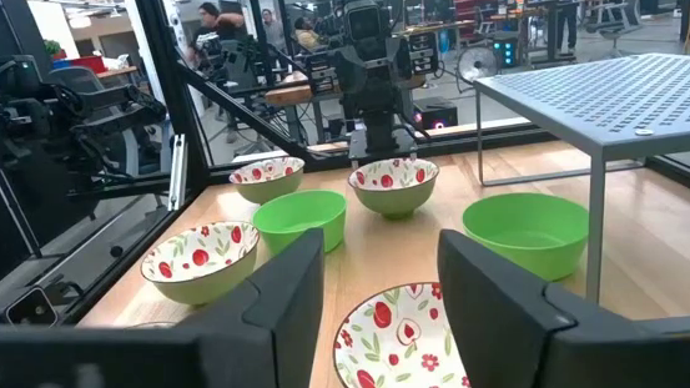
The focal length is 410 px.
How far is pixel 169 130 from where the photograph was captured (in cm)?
77.8

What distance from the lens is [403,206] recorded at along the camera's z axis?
51.7 centimetres

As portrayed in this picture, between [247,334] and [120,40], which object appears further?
[120,40]

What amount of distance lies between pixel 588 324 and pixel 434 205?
0.513 metres

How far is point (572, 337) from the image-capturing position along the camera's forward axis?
0.189 feet

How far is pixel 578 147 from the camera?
0.935 feet

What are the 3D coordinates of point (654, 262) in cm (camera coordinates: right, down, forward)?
(30.0, 6.6, 39.1)

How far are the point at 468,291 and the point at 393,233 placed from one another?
42.4 centimetres

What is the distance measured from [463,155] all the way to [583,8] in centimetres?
395.7

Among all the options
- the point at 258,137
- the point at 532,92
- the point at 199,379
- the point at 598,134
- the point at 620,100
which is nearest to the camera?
the point at 199,379

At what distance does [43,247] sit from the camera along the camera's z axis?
2079 mm

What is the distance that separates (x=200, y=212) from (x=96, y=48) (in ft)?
11.095

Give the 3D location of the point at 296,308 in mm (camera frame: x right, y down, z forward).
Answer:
(-8, 20, 69)

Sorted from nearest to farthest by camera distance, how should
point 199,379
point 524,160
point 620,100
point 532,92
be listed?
point 199,379
point 620,100
point 532,92
point 524,160

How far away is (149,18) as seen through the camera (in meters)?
0.679

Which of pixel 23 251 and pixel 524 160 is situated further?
pixel 23 251

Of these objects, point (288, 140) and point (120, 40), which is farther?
point (120, 40)

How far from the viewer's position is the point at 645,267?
387 millimetres

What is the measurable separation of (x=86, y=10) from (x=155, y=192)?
10.785 ft

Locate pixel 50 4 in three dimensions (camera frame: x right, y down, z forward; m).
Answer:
(-2.195, -1.415, 2.967)

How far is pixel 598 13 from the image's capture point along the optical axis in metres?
3.736

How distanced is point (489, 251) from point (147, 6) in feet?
2.494

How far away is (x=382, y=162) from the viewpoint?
1.872 ft
